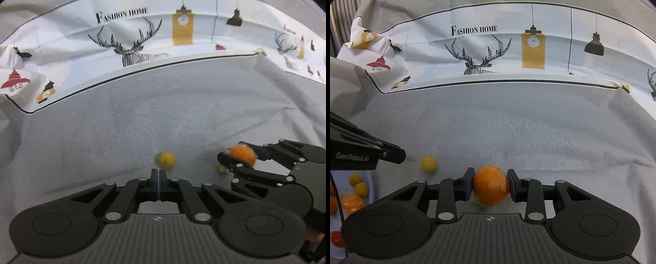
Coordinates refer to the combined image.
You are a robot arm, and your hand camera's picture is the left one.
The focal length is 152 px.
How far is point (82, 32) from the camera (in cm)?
26.8
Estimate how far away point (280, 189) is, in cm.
9.6
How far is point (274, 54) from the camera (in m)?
0.389
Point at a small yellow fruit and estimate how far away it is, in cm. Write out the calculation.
Position in the image: (166, 160)
Edges: (156, 160), (176, 160)
Apparent span = 176 − 156 = 20 px
True span ≈ 2.9 cm
Depth = focal length × true span / apparent span = 152 × 2.9 / 20 = 22.0 cm
